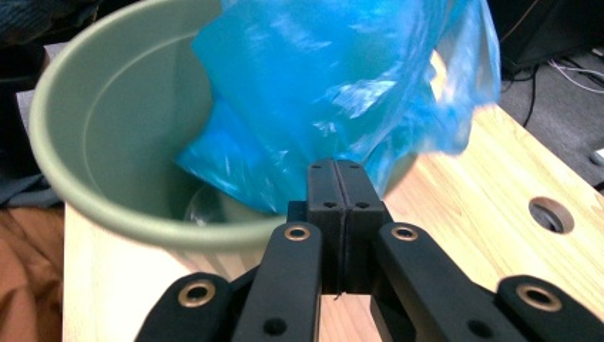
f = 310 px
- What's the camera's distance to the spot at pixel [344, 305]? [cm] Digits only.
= 29.3
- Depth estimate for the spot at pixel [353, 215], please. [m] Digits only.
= 0.078
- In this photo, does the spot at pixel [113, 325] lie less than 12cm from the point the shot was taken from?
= no
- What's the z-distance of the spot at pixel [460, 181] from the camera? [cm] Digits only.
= 38.6
